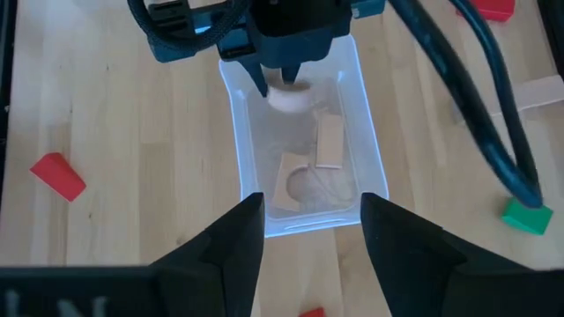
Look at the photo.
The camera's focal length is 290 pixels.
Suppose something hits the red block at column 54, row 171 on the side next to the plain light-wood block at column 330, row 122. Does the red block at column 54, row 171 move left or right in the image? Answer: left
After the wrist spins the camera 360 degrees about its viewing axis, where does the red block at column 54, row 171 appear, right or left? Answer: left
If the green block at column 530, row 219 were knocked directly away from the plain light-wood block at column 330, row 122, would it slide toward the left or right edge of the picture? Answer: right
